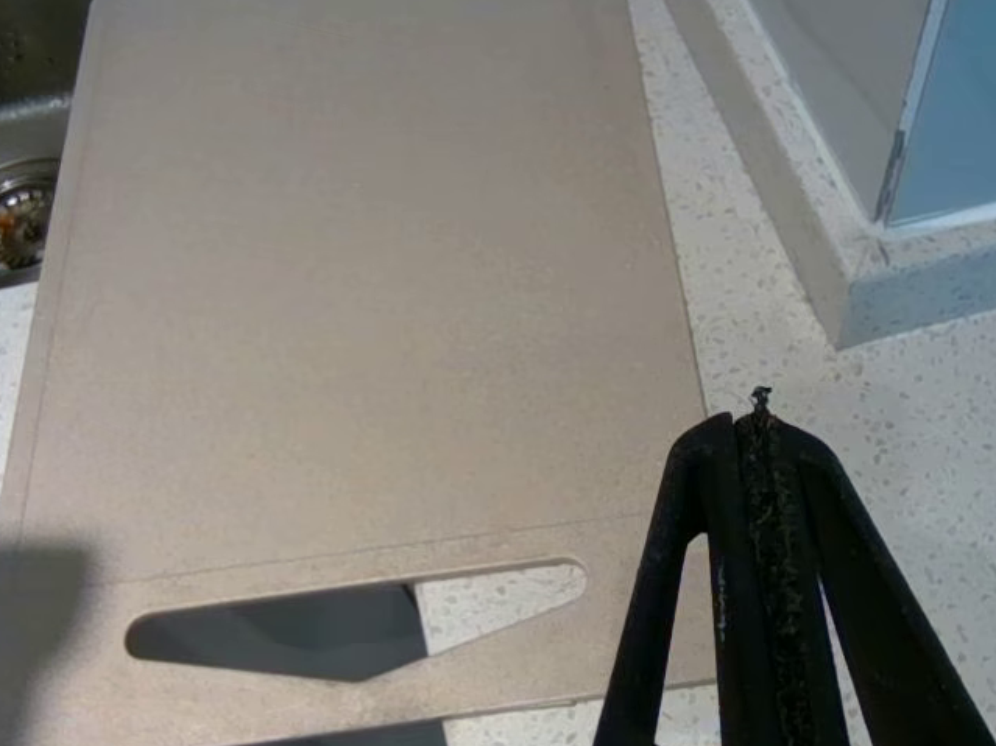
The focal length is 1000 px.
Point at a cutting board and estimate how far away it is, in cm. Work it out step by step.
Position in the image: (362, 382)
Endpoints: (22, 386), (686, 317)
Size in the image = √((686 - 22)² + (386 - 317)²) = 668 px
Physical size ≈ 25.5 cm
Depth = focal length · physical size / size in the image = 1000 · 25.5 / 668 = 38.2 cm
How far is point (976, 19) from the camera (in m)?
0.28
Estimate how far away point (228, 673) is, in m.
0.33
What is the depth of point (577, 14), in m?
0.47
